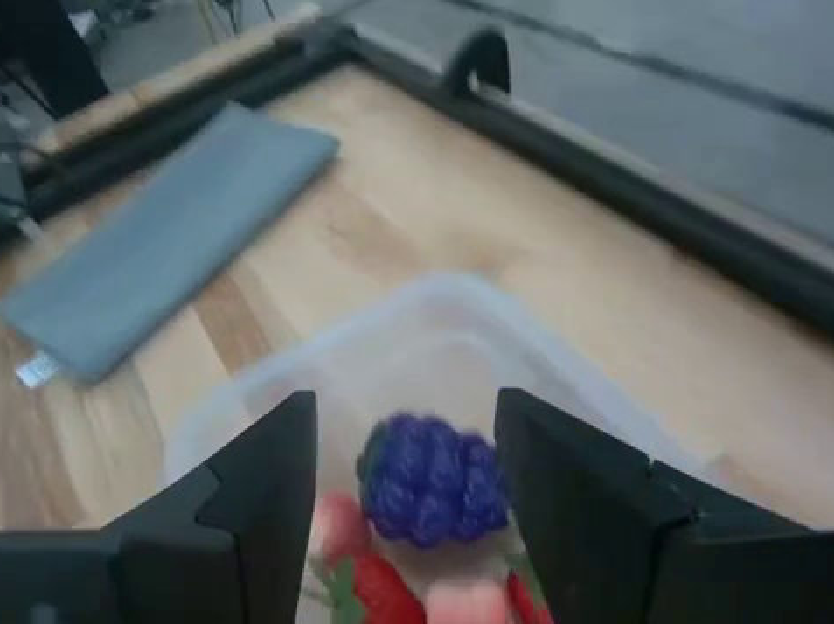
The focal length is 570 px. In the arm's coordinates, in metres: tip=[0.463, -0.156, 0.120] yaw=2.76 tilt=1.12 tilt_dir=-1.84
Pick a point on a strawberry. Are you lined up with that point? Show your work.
Strawberry: at (373, 598)
Going straight down, the gripper lands at: (457, 590)
Gap right in the image ~ -0.023 m
Gap up in the image ~ -0.009 m
Image right, in the arm's axes = (cos(yaw), sin(yaw)) = (cos(2.76), sin(2.76)) = (-0.928, 0.372)
Image up, in the arm's axes = (-sin(yaw), cos(yaw)) = (-0.372, -0.928)
Move = gap right * image right + gap up * image up = -0.023 * (-0.928, 0.372) + (-0.009) * (-0.372, -0.928) = (0.025, 0.000) m
Goal = tip + move = (0.463, -0.156) + (0.025, 0.000) = (0.488, -0.156) m
Length of the move = sqrt(0.025**2 + 0.000**2) = 0.025 m
Lined up (within 0.02 m)? 0.025 >= 0.02, so no
